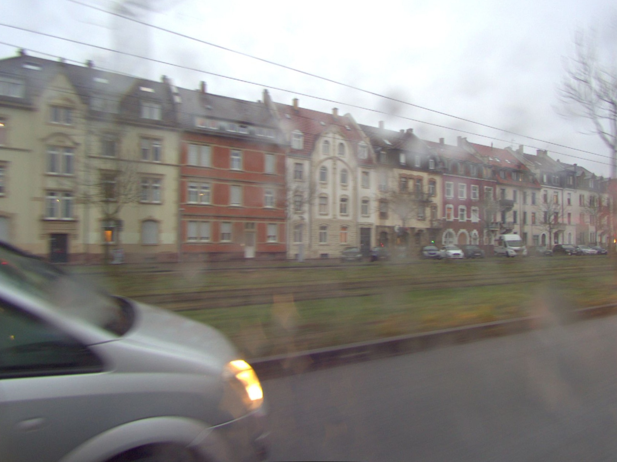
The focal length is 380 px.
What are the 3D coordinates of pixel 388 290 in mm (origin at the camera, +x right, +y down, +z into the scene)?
(2397, 1692, 11232)

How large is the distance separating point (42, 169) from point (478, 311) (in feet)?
113

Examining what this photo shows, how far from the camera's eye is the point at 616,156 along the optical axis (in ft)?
36.3

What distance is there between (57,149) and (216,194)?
13.1 m

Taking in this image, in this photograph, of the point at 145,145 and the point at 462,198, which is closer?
the point at 145,145

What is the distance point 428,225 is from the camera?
50983 millimetres

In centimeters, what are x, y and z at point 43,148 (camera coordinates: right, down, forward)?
(-2091, -624, 3061)

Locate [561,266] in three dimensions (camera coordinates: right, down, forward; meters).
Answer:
(13.58, 1.86, 19.98)

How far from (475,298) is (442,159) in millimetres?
48813

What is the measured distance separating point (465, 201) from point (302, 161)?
90.0ft

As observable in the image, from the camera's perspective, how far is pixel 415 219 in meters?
49.4

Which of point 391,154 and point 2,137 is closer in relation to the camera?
point 391,154

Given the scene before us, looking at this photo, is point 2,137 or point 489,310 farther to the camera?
point 2,137

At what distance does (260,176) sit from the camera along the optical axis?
39718 mm

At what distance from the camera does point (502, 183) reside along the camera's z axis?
59452 millimetres

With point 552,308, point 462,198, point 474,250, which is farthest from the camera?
point 462,198

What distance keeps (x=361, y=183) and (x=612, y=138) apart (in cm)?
3508

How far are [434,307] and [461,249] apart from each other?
32993 mm

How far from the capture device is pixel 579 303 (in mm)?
7812

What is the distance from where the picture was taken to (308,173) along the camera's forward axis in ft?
139

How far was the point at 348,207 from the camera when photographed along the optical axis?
1768 inches

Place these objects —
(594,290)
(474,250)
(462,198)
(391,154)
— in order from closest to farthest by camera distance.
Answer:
(594,290) → (391,154) → (474,250) → (462,198)

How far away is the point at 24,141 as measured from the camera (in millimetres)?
30199
